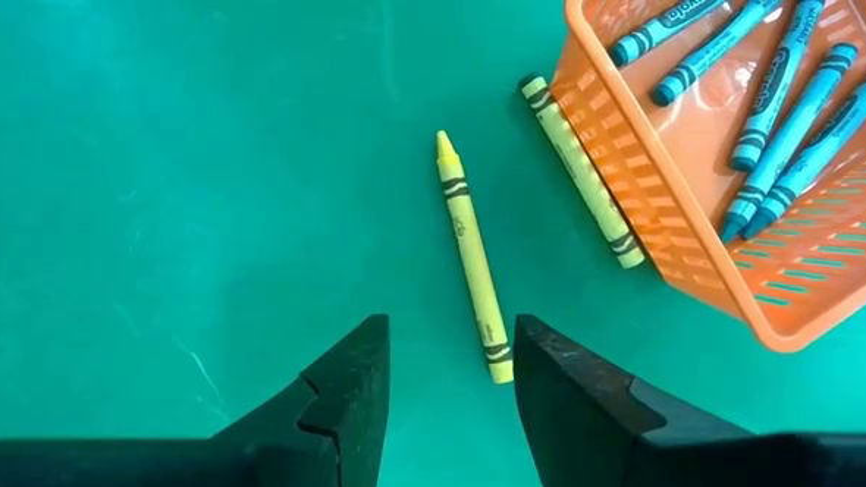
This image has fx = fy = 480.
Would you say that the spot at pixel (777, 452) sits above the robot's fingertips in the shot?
No.
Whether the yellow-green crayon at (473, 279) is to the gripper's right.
Yes.
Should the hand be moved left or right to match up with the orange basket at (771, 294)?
Right.
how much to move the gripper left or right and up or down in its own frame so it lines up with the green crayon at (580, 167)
5 centimeters right and 3 centimeters up.
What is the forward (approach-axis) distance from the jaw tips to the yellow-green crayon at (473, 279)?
6 centimeters.
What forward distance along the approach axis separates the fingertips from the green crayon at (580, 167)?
8 centimeters.
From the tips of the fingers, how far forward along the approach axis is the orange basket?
4 centimeters.
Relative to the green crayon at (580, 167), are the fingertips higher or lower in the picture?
Lower.
